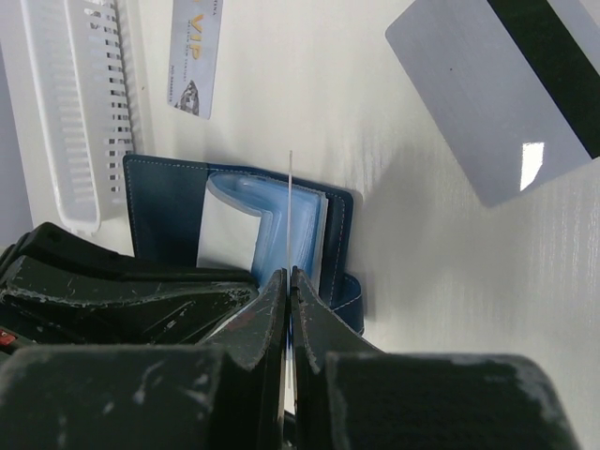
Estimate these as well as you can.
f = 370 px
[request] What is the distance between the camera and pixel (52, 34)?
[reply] ~0.336 metres
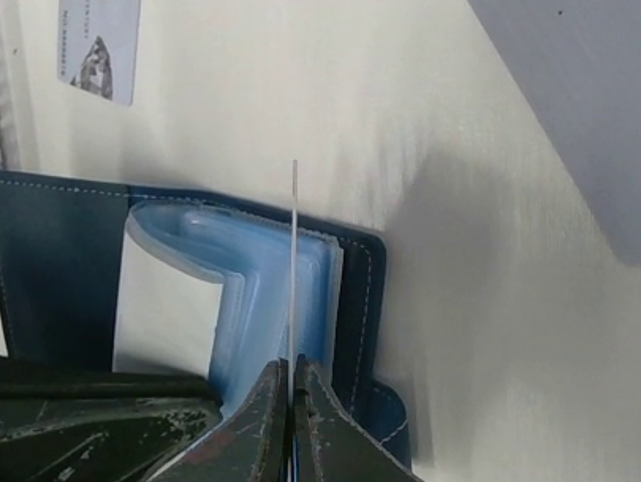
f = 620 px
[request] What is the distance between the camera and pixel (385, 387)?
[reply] ~0.172 metres
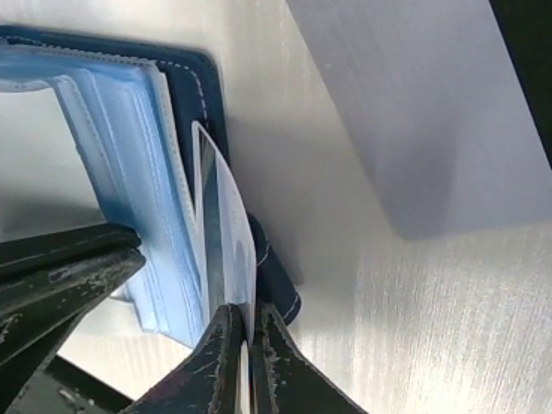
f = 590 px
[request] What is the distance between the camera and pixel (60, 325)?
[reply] ~0.176 metres
